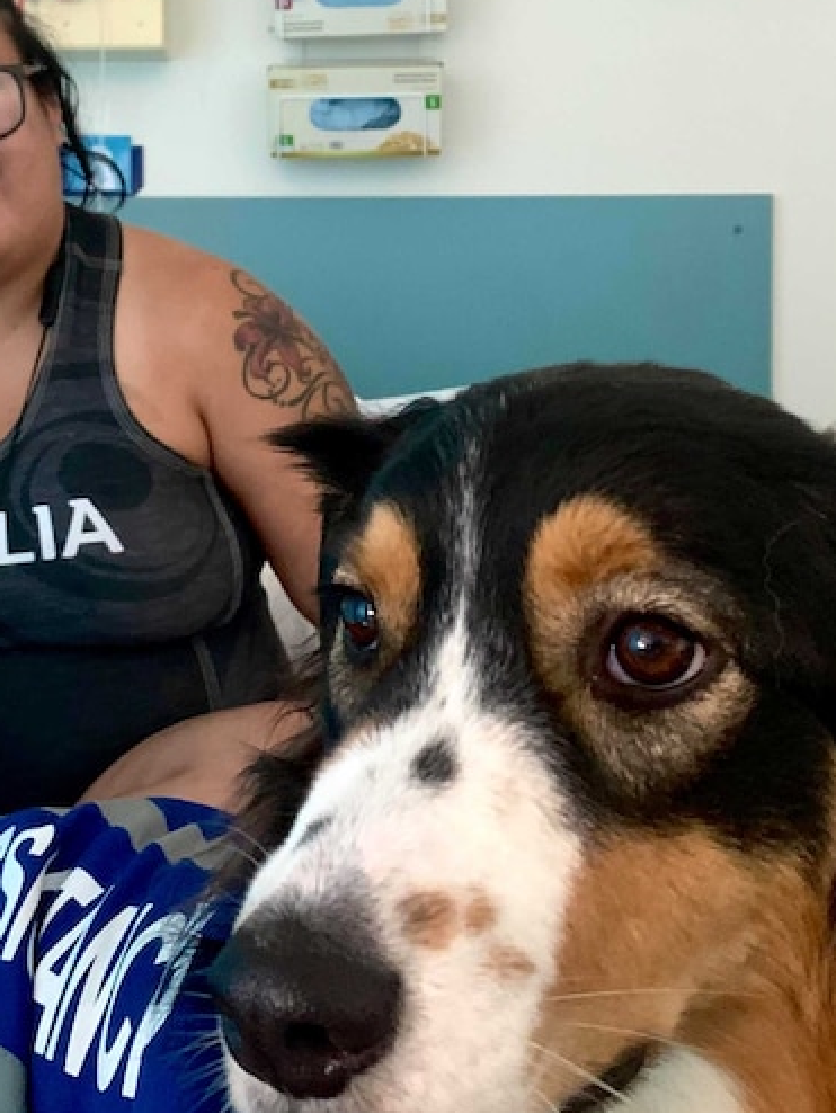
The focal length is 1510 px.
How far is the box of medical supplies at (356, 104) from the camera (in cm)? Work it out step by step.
Edges: (269, 112), (442, 109)
Physical size: about 33.9 cm
Size in pixels = sqrt((442 - 269)^2 + (112 - 109)^2) = 173 px
Depth = focal length * physical size / size in pixels = 1510 * 33.9 / 173 = 295.9 cm
